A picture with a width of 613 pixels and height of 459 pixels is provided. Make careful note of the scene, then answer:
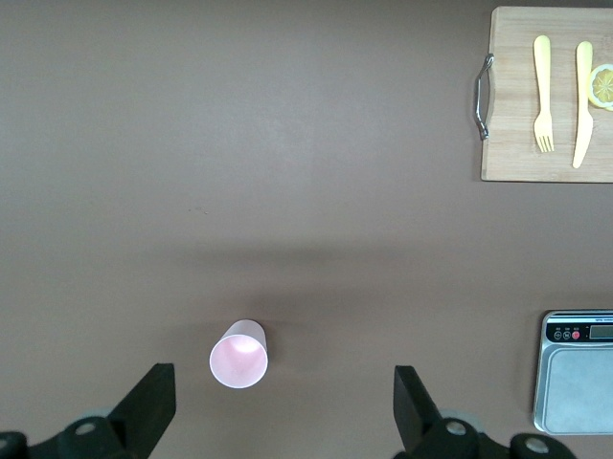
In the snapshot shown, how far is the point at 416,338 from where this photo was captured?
0.582 m

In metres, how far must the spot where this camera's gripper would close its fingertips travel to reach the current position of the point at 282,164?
0.405

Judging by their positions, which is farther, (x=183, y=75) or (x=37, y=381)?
(x=37, y=381)

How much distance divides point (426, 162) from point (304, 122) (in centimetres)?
18.8

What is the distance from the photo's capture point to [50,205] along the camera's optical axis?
1.734 feet

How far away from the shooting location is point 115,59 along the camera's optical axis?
19.86 inches

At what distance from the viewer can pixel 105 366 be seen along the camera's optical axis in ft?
1.862

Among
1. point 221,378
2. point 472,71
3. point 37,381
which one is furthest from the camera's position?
point 37,381

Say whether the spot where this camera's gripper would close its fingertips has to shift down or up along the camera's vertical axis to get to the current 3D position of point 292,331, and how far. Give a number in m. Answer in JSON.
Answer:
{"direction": "down", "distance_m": 0.089}

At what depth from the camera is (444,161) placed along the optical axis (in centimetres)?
54.4

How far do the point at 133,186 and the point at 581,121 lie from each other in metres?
0.655

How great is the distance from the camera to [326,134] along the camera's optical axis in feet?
1.743

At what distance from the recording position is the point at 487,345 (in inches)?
23.20

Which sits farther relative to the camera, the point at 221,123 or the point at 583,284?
the point at 583,284

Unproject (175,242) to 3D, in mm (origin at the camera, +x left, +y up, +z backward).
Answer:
(196, -13, -545)

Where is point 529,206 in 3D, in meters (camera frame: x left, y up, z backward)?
(-0.334, 0.042, -0.560)

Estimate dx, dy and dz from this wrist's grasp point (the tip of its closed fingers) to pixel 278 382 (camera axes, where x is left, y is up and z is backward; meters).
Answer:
(0.039, -0.172, -0.419)

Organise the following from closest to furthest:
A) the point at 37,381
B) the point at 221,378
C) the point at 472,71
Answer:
the point at 221,378 → the point at 472,71 → the point at 37,381

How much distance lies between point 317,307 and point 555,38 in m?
0.517

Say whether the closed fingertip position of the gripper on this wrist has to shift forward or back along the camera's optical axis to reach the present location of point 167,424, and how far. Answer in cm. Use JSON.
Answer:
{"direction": "back", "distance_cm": 2.2}

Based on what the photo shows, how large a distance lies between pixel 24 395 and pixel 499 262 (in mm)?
761

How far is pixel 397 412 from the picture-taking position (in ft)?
0.472

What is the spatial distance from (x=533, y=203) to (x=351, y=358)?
366 mm

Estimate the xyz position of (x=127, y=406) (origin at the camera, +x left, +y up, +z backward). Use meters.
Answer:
(0.057, -0.055, -0.116)

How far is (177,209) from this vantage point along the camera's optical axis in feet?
1.764

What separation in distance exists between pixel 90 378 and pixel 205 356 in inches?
7.13

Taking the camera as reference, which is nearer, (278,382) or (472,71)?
(472,71)
